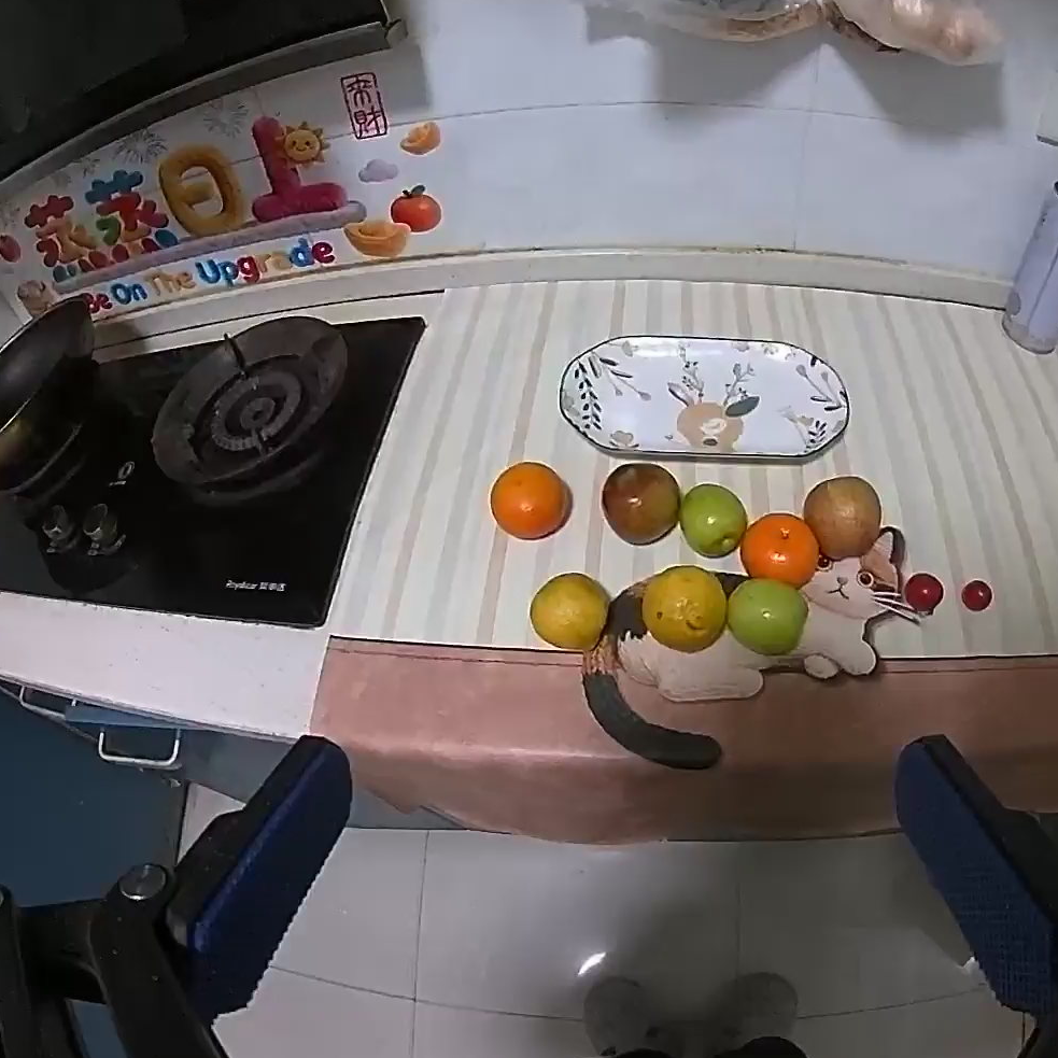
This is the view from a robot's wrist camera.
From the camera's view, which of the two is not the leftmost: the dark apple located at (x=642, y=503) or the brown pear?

the brown pear

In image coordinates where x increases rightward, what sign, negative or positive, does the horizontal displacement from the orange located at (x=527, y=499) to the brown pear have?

positive

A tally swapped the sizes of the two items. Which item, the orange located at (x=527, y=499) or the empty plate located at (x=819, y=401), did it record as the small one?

the empty plate

